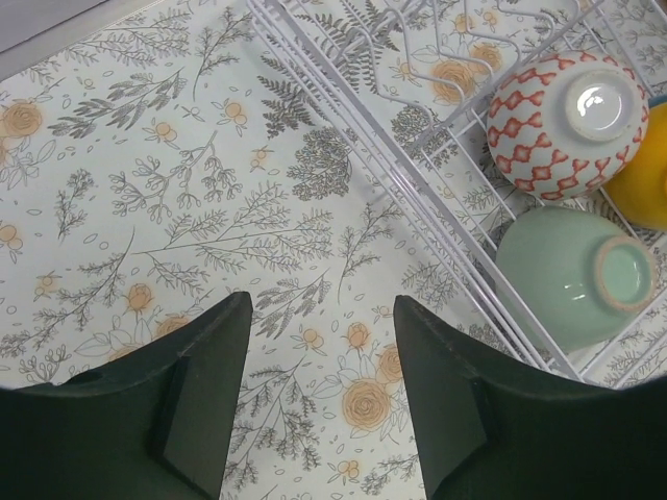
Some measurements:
From this vantage point, how far off is the surface at x=462, y=375 (cm)?
7.8 cm.
How far away does the surface at x=245, y=83 sit from the point where this was shot (cm)?
33.7 cm.
Could you tell me how far apart the surface at x=523, y=109 and the surface at x=138, y=66 really are (cm)?
30.1 cm.
what depth is the surface at x=339, y=430 at
I need it in cm.
32.4 cm.
What's the camera-distance offset of the surface at x=106, y=279 beyond the surface at x=237, y=303 (cm)?
17.6 cm.
